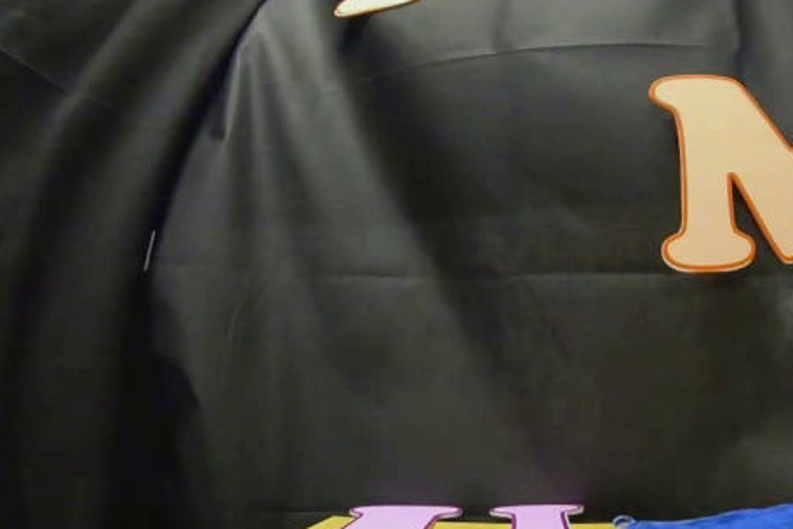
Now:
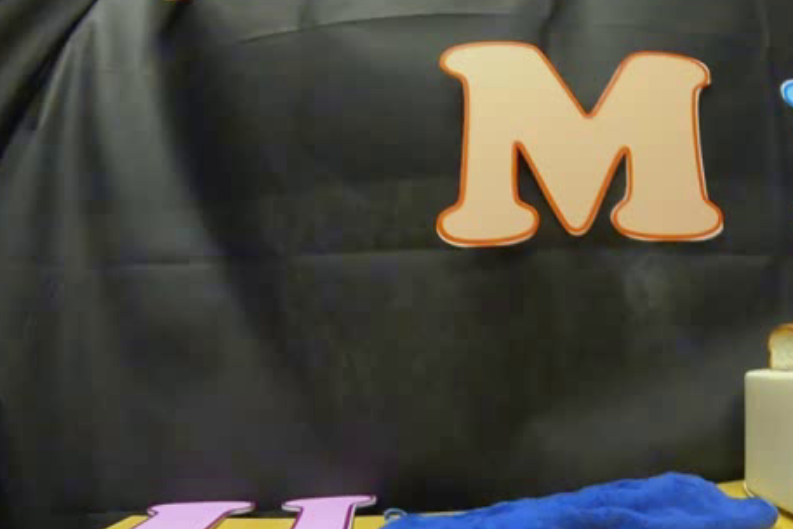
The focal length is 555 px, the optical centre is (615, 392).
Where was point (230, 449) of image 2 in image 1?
[438, 456]
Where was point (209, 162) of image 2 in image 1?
[419, 180]
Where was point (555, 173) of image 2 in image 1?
[767, 203]
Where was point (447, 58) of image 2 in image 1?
[655, 89]
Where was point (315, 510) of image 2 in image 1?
[529, 517]
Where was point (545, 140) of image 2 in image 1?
[755, 171]
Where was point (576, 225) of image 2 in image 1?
[789, 254]
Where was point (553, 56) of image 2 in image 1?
[752, 89]
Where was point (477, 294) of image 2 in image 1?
[693, 316]
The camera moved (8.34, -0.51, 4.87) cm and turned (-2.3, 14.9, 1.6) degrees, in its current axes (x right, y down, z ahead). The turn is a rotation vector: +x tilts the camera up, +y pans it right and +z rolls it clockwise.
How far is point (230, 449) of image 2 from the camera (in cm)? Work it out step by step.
Match in image 1: (438, 456)
Lens distortion: too large to triangulate
Depth ≈ 56.3 cm
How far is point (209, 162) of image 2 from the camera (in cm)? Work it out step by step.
Match in image 1: (419, 180)
Lens distortion: too large to triangulate
Depth ≈ 50.0 cm
